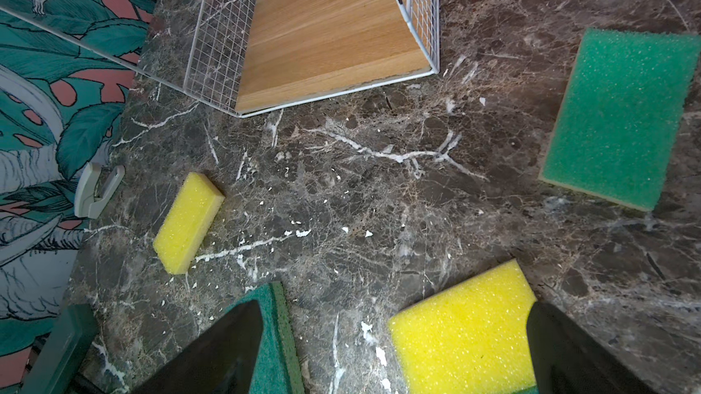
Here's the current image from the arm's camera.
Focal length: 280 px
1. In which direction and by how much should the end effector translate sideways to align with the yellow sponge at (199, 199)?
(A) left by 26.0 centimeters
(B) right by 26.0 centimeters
(A)
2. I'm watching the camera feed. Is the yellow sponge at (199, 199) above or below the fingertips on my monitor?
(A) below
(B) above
(B)
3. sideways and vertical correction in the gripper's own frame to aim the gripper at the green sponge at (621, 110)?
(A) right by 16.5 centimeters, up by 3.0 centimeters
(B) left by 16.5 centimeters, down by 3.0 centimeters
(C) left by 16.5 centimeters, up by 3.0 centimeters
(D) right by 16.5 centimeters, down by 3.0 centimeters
(A)
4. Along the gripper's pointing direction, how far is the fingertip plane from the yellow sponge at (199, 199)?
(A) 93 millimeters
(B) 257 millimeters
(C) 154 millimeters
(B)
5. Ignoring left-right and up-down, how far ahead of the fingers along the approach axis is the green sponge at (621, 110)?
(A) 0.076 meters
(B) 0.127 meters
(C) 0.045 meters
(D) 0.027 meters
(B)
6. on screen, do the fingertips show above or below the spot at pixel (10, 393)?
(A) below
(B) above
(B)
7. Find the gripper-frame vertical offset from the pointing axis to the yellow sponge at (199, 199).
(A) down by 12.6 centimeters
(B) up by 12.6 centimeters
(A)
